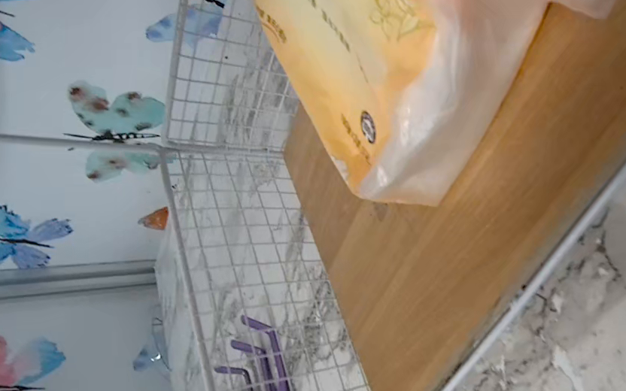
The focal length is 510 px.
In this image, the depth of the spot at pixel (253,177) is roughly 45 cm.
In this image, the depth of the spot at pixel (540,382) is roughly 17 cm.
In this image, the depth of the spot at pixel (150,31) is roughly 58 cm.
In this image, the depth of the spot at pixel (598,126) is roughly 13 cm.
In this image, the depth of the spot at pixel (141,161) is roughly 72 cm.
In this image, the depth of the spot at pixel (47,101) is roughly 62 cm.
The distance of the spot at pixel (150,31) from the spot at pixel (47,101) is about 13 cm.
